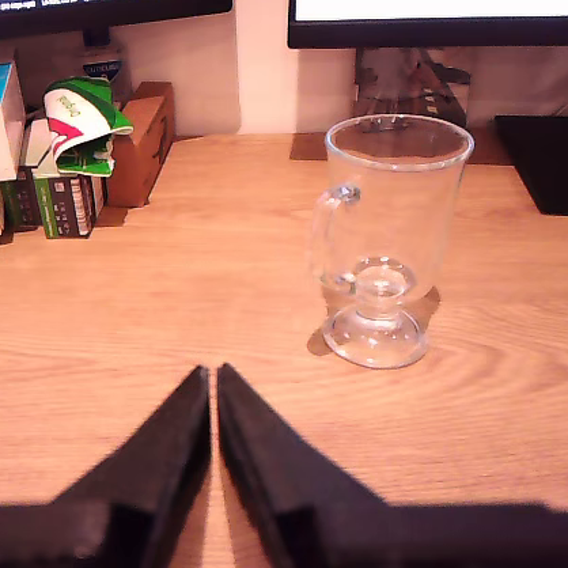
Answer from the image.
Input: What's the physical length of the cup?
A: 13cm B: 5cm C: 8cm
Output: A
